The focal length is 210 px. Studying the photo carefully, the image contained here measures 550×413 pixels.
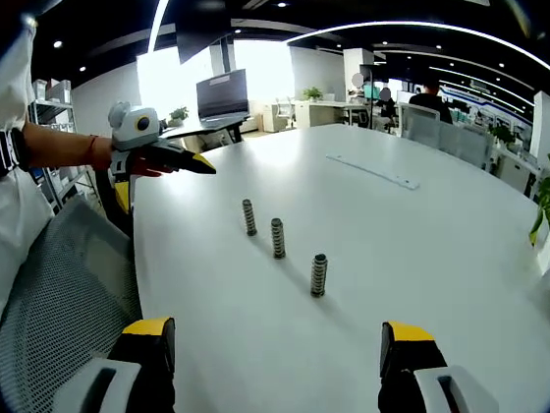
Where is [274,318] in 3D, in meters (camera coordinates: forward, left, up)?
(0.198, 0.000, -0.117)

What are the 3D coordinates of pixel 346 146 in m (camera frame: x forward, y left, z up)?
(0.737, -0.268, 0.232)

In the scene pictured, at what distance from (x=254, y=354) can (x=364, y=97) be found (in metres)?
4.466

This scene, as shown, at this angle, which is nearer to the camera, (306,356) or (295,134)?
(306,356)

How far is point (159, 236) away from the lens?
0.342m

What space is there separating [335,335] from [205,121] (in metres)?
1.133

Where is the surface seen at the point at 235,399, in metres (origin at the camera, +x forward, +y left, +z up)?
(0.121, 0.035, -0.167)

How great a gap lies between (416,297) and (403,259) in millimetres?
67

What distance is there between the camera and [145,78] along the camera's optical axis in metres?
2.922

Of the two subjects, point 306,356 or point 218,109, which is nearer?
point 306,356

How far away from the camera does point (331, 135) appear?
902mm

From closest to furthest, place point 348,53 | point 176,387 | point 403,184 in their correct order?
point 176,387 < point 403,184 < point 348,53

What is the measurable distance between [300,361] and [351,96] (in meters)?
4.917

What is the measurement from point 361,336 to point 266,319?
10.3cm

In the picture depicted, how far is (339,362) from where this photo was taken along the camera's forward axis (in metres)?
0.147

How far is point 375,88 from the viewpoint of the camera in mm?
3216

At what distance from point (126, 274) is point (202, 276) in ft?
0.520

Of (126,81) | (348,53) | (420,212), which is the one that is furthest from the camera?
(348,53)

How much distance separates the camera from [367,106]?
3.492 metres

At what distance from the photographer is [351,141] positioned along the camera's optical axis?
0.798 meters

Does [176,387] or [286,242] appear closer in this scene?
[176,387]

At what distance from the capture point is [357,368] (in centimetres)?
13.8

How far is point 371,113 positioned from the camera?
329.9 centimetres
